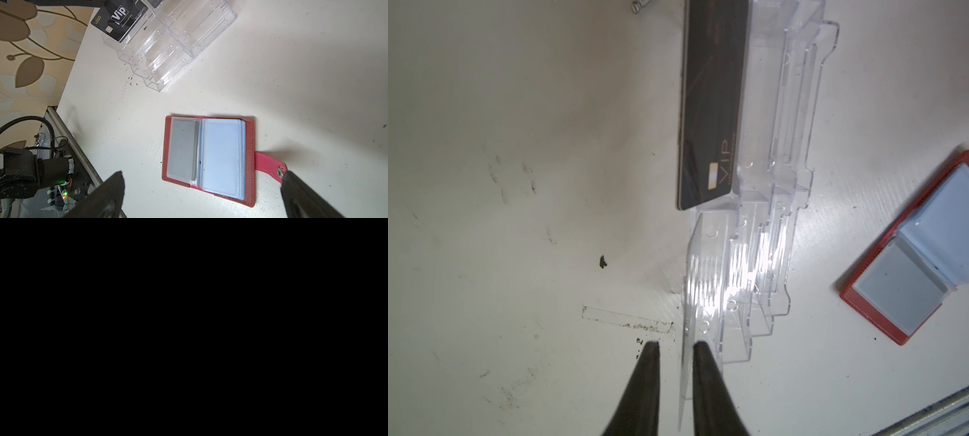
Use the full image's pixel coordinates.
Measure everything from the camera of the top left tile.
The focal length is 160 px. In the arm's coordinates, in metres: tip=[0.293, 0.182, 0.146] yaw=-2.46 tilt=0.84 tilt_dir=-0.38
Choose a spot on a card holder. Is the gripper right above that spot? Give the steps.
Card holder: pixel (217, 157)
Going straight down, the gripper lands at: (248, 157)
Gap right in the picture: about -0.043 m
Gap up in the picture: about -0.002 m
Picture right, in the arm's axes = (cos(yaw), sin(yaw)) = (cos(-2.46), sin(-2.46)) = (-0.777, -0.630)
Picture up, in the arm's axes = (-sin(yaw), cos(yaw)) = (0.630, -0.777)
Move = gap right * picture right + gap up * picture up = -0.043 * (-0.777, -0.630) + (-0.002) * (0.630, -0.777) = (0.032, 0.029) m
New position = tip + move = (0.293, 0.182) + (0.032, 0.029) = (0.325, 0.211) m
Distance to move = sqrt(0.032^2 + 0.029^2) = 0.043 m
Lined up (within 0.02 m)? 0.043 >= 0.02, so no
